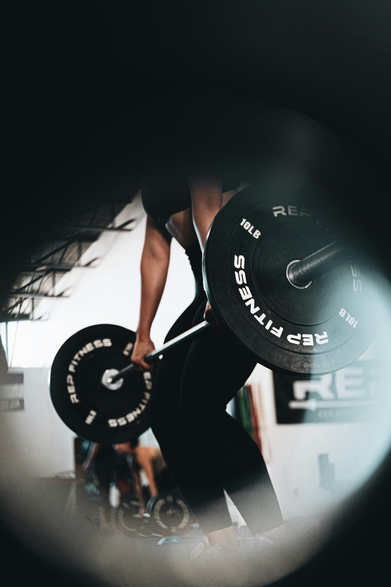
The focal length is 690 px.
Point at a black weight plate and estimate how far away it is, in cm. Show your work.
Pixel: (268, 289)
Edge pixels: (234, 196), (336, 368)
Size in pixels = √((336 - 234)² + (368 - 196)²) = 200 px
Real size ≈ 47.0 cm
Distance = focal length × real size / size in pixels = 690 × 47.0 / 200 = 162.2 cm
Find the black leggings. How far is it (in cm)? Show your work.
Pixel: (209, 428)
Edge pixels: (197, 285), (230, 524)
Size in pixels = √((230 - 197)² + (524 - 285)²) = 241 px
Real size ≈ 65.7 cm
Distance = focal length × real size / size in pixels = 690 × 65.7 / 241 = 188.1 cm
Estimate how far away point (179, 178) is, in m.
2.085
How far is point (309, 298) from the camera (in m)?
1.653
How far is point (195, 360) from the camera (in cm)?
189.1
